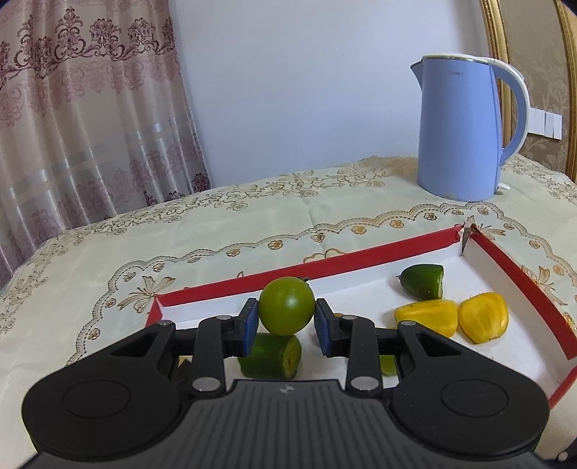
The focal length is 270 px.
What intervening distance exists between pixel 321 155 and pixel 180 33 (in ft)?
2.877

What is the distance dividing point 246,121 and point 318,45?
44.5 cm

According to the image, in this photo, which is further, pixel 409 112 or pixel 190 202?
pixel 409 112

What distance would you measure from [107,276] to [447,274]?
1.400 ft

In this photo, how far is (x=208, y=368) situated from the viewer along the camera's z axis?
67 millimetres

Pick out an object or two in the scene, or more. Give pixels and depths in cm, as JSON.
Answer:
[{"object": "blue electric kettle", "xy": [458, 133], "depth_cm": 31.8}, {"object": "red tray", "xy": [361, 252], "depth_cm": 23.2}, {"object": "patterned curtain", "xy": [72, 108], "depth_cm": 58.9}, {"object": "green tomato", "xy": [287, 301], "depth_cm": 13.5}, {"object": "embroidered tablecloth", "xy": [216, 238], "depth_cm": 36.8}]

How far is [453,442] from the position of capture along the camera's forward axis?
1.38 inches

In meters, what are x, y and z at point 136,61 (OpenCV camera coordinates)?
(-0.610, -0.729, 0.798)

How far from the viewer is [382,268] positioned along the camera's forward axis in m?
0.237

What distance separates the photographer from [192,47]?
91.9cm

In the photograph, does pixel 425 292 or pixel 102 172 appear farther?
pixel 102 172

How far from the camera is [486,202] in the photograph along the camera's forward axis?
0.342 m

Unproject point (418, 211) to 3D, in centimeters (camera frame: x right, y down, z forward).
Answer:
(18.4, -3.9, 34.4)

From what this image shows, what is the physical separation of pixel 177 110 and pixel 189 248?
0.980 meters

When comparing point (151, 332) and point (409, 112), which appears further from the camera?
point (409, 112)

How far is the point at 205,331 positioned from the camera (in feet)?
0.285

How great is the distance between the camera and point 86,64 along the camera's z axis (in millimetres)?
567

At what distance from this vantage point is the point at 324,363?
0.586 ft
